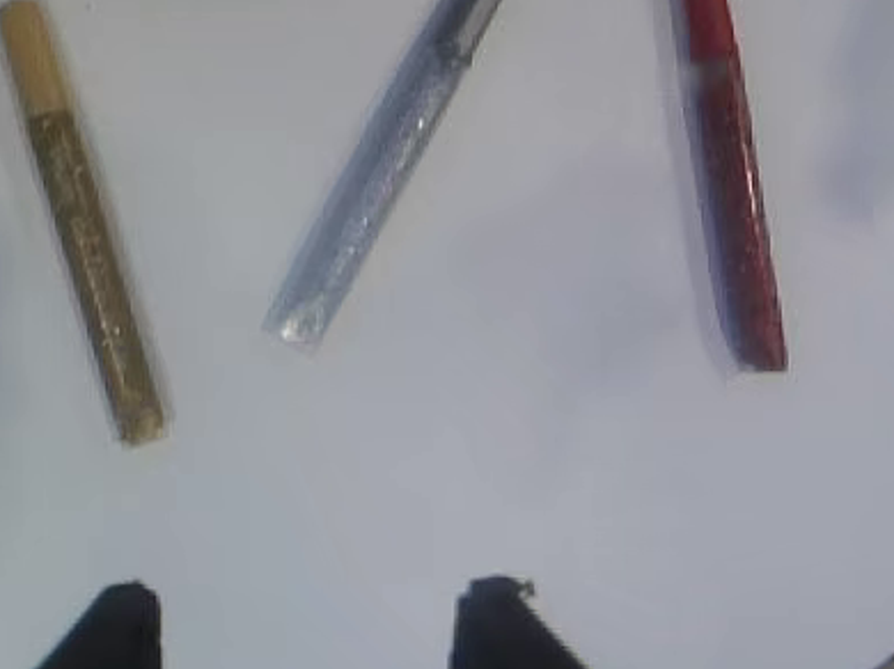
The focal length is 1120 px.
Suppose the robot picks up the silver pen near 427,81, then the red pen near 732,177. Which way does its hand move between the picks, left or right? Right
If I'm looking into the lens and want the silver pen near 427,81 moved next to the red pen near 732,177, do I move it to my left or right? Left
